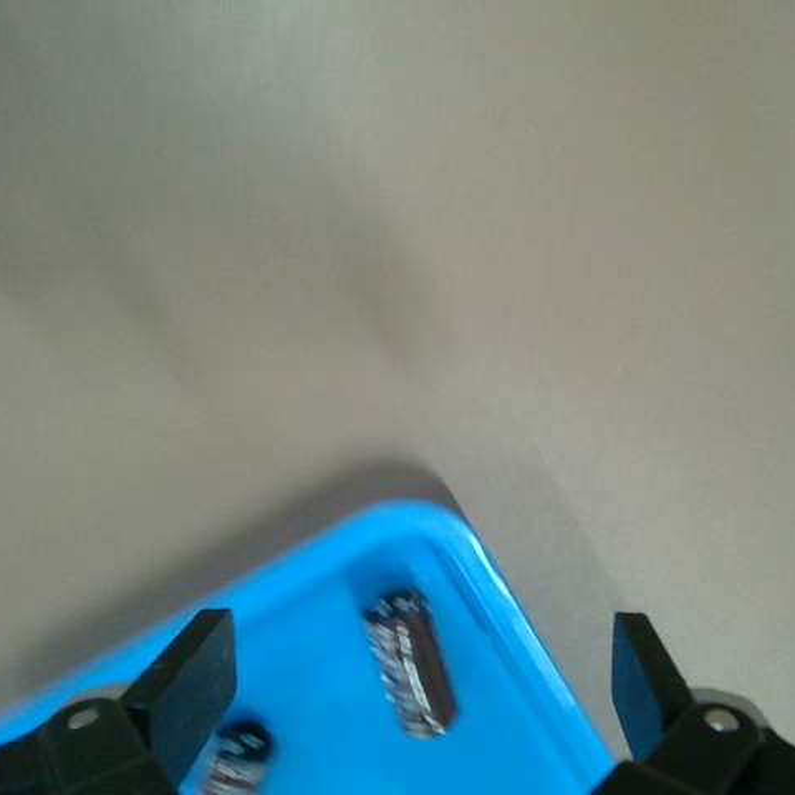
Query: Estimate how far from the lens the small capacitor seen at 398,621 is. In centimetres, please. Just the number.
Result: 28.9
Query: Is the pointing axis of your fingers within 3 cm of the small capacitor seen at 398,621? True or false?
Result: false
